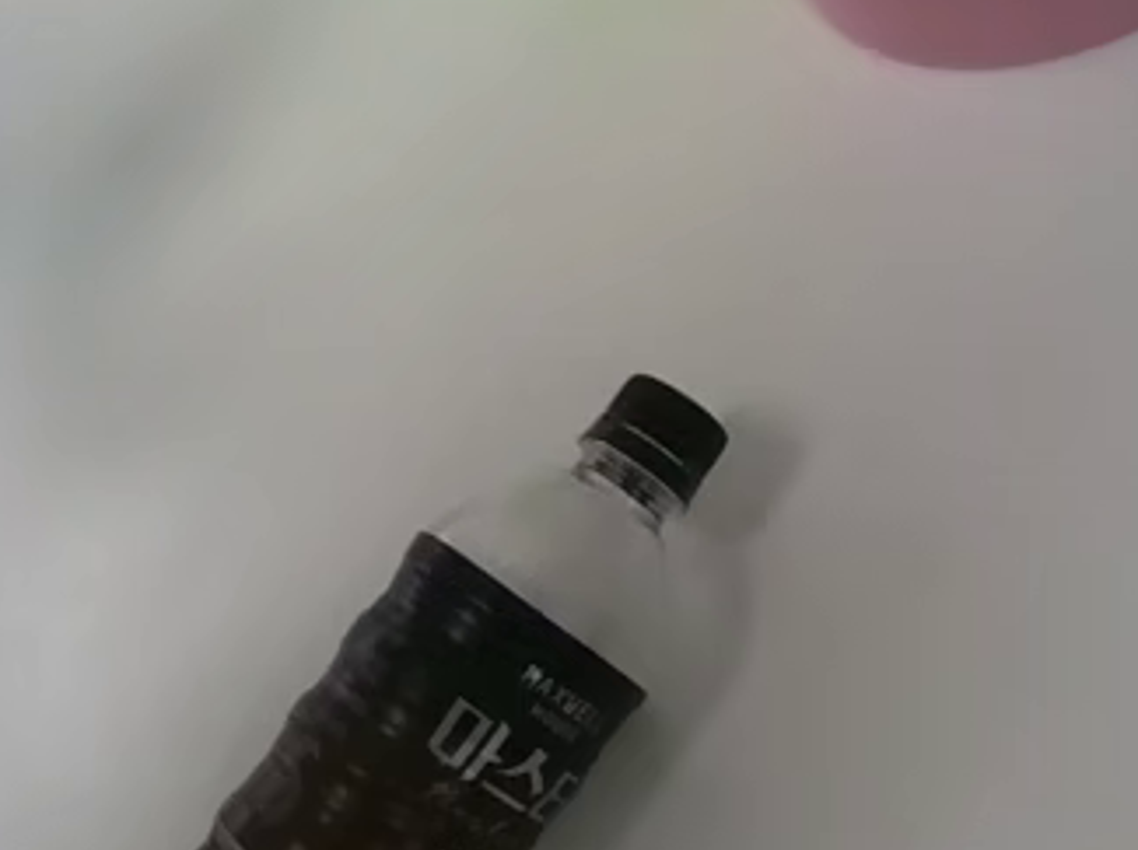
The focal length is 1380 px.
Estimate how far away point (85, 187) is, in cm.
57.7
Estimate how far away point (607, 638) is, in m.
0.312
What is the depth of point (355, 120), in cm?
50.3
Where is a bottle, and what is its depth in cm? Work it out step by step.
Position in the image: (495, 666)
Edge pixels: (347, 641), (570, 799)
Size in the image = sqrt((570 - 347)**2 + (799 - 641)**2) = 273 px
Physical size ~ 6.4 cm
Distance = focal length * physical size / size in the image = 1380 * 6.4 / 273 = 32.4 cm
